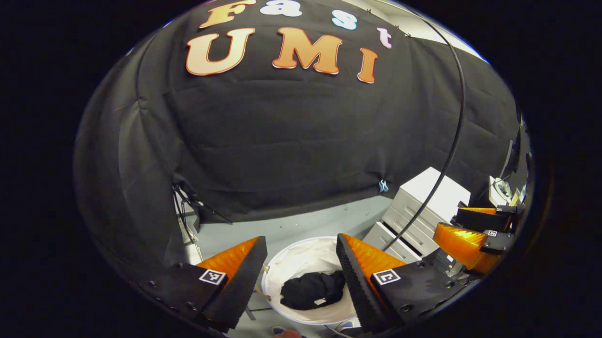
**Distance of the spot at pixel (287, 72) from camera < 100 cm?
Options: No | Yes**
Yes

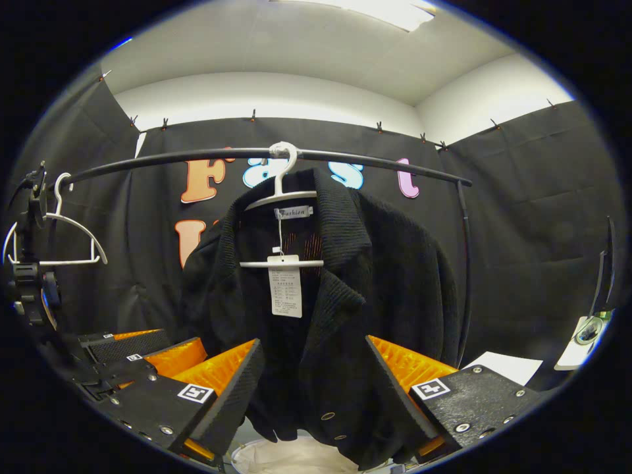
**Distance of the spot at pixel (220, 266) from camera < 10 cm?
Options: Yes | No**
No

